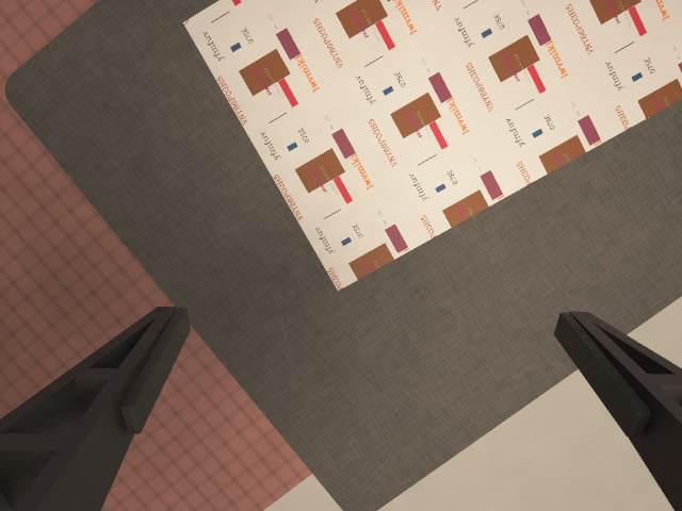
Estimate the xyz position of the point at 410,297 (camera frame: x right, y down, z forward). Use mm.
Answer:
(50, 30, 316)

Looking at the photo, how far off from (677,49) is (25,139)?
0.448 metres

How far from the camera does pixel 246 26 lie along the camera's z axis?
0.295 m

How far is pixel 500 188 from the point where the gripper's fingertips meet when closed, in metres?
0.246

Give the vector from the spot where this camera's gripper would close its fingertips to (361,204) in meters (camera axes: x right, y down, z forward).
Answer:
(0.008, -0.049, 0.216)

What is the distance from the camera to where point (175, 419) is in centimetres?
32.6

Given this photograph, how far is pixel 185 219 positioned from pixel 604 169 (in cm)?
29.4

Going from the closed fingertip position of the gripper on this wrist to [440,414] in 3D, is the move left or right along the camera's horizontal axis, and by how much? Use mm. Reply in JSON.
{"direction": "right", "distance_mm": 67}

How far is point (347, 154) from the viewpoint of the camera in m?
0.304

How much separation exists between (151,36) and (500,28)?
0.234 meters

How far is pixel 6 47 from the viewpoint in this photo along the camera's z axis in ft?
0.976

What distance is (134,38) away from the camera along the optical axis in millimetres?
296

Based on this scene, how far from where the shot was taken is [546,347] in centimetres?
32.0

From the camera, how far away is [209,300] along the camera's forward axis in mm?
316

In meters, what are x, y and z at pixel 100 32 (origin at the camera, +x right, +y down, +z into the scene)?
(-0.161, -0.150, 0.296)

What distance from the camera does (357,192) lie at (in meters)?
0.307

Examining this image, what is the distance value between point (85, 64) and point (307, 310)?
22.6cm

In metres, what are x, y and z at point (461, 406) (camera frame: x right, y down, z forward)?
(0.089, 0.111, 0.325)

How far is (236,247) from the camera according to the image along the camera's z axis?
0.312 m

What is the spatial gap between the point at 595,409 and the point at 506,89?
49.50 inches

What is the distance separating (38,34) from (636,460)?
1.614 meters
